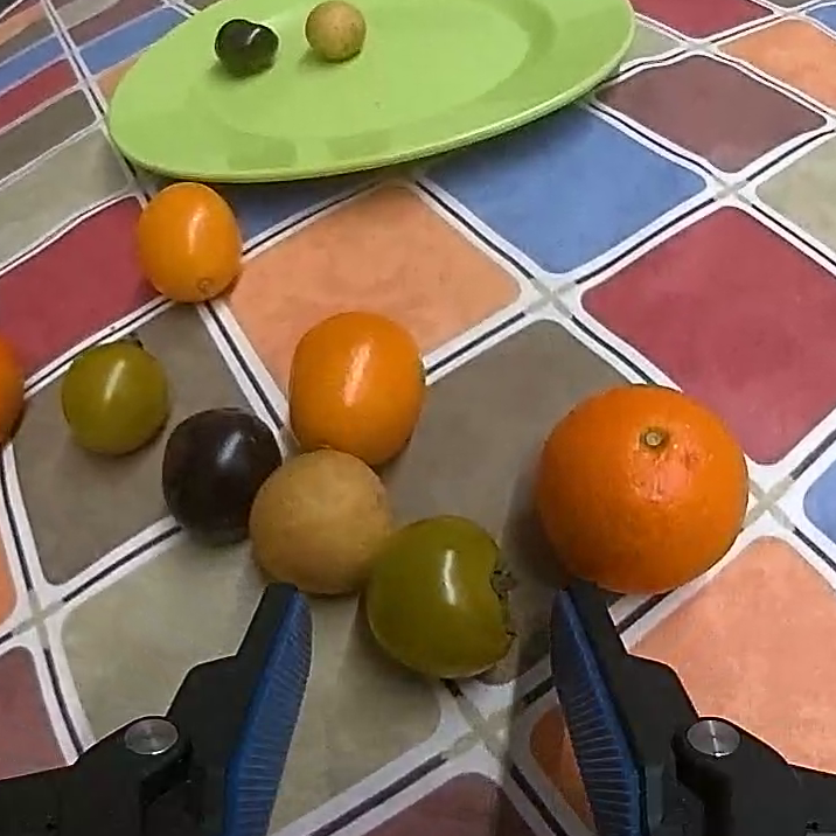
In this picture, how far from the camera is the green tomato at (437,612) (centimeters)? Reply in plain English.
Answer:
The estimated depth of the green tomato at (437,612) from the camera is 11.7 cm.
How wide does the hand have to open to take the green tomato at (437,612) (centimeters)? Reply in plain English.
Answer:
The estimated width of the green tomato at (437,612) is 2.6 cm.
